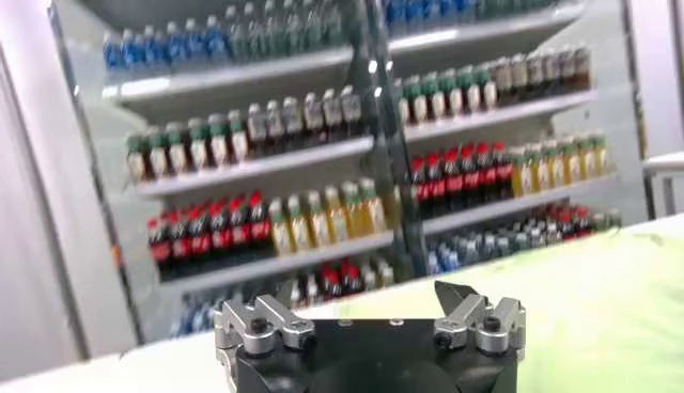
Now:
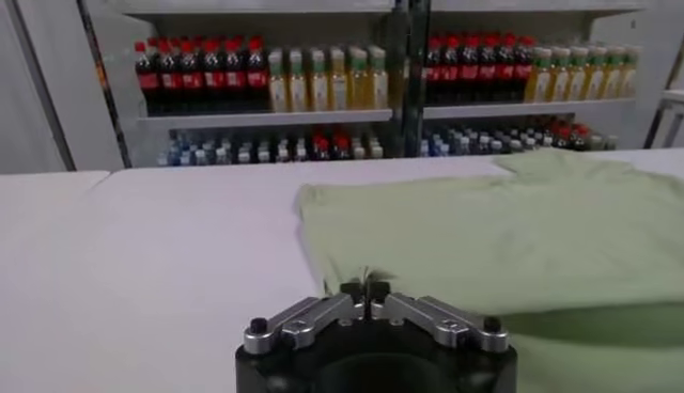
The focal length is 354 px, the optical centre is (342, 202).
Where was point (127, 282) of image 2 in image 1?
out of view
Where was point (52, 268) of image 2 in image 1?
out of view
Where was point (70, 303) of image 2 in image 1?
out of view
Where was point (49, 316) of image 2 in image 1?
out of view
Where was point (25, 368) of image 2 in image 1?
out of view
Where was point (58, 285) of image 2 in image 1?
out of view
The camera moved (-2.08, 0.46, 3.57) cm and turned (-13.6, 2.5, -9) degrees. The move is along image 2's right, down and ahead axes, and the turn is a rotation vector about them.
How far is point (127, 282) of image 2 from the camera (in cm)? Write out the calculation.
Match in image 1: out of view, so can't triangulate
Estimated depth ≈ 33.4 cm
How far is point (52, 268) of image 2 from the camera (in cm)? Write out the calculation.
Match in image 1: out of view, so can't triangulate
Estimated depth ≈ 35.2 cm
